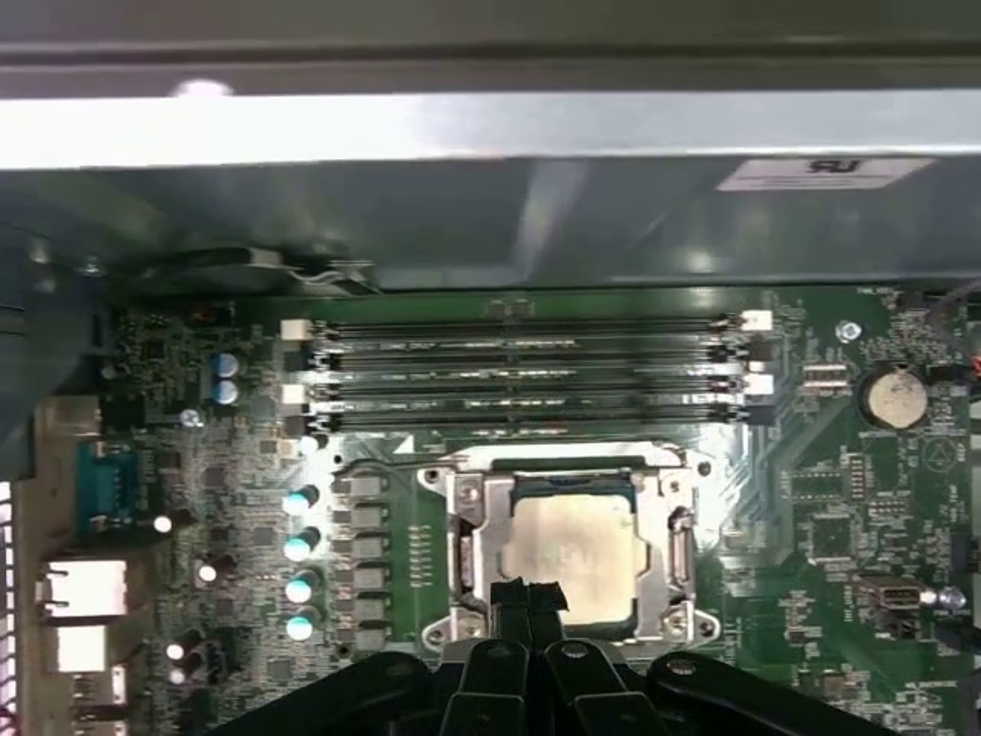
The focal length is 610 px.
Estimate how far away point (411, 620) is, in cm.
21.1
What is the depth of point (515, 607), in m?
0.144
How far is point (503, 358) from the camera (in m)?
0.211
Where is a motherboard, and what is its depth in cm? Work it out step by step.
Position in the image: (733, 471)
Endpoints: (77, 510), (969, 510)
Size in the image = 969 − 77 = 892 px
Actual size ≈ 30.9 cm
Depth = focal length × actual size ÷ size in the image = 610 × 30.9 ÷ 892 = 21.1 cm
